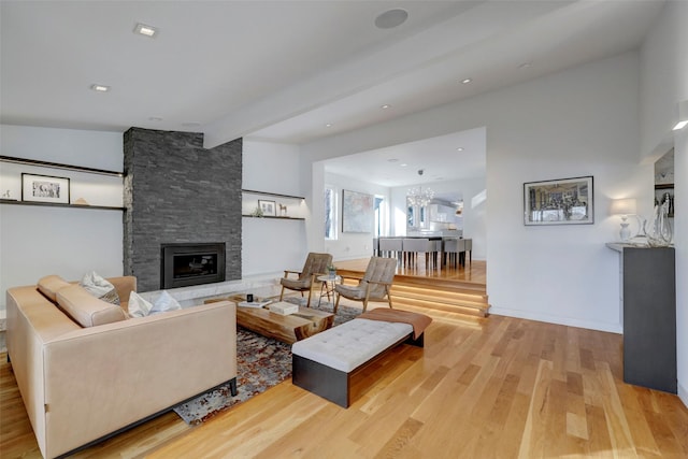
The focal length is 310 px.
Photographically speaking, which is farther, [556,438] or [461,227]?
[461,227]

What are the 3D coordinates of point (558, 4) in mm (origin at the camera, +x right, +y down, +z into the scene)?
(1597, -1673, 2312)

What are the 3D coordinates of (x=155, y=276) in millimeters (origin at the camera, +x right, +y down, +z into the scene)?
(-3061, 767, 5039)

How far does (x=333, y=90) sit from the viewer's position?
3.53 metres

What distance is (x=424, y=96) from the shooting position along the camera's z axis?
4.81m

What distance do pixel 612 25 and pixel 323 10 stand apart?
310 cm

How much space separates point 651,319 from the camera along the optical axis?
8.44ft

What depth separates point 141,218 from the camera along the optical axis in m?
4.92

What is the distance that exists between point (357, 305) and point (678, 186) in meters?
4.12

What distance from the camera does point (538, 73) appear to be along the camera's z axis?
4.26m

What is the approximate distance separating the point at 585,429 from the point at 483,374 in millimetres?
825

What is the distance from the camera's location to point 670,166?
489 cm

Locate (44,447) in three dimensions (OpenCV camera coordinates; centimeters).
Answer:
(-153, 111, 158)

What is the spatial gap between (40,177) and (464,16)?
5636 mm

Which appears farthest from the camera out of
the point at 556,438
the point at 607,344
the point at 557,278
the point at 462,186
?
the point at 462,186

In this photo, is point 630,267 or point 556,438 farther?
point 630,267

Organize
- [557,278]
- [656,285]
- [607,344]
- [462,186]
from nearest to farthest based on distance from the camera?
[656,285], [607,344], [557,278], [462,186]

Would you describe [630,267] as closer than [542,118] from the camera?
Yes

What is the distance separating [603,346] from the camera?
3.46m

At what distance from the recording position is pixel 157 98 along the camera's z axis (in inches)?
149

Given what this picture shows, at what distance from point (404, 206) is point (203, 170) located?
24.0 feet

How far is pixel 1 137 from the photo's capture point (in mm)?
4055

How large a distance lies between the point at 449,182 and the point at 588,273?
629 centimetres
